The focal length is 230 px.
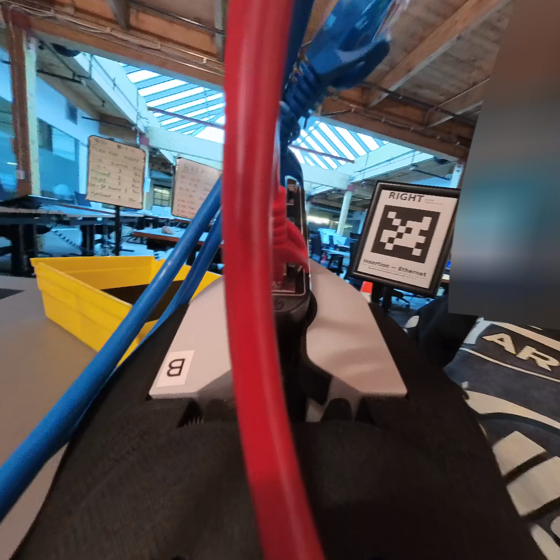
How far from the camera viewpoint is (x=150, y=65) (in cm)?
331.0

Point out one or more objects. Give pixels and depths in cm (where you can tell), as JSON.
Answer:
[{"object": "yellow bin", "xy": [87, 290], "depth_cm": 30.7}, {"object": "framed marker sign", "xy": [404, 236], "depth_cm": 68.9}, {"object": "switch", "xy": [295, 266], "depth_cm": 9.4}, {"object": "loose blue plug", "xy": [342, 51], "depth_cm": 7.0}, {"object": "red plug", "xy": [281, 239], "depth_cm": 8.2}, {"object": "red cord", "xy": [251, 272]}]

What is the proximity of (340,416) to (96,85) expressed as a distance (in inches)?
268.33

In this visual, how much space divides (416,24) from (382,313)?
4.188 m

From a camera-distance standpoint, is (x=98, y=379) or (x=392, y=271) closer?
(x=98, y=379)

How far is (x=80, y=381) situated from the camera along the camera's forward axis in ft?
0.212

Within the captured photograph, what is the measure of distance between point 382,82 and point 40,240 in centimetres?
563.0

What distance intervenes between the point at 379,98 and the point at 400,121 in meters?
0.705

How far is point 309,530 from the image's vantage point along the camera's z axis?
0.039m

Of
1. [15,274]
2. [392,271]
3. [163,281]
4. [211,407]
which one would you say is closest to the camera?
[211,407]

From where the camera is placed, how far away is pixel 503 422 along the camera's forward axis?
19.6cm

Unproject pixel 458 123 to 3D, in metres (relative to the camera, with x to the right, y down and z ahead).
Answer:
(3.154, -2.758, 4.148)

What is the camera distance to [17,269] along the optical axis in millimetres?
2405

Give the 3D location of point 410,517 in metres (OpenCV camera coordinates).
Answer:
(0.022, 0.040, 0.040)

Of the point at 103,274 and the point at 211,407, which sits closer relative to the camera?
the point at 211,407

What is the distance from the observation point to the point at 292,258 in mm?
87

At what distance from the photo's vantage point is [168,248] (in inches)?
69.26

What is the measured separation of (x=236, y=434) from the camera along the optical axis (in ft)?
0.165
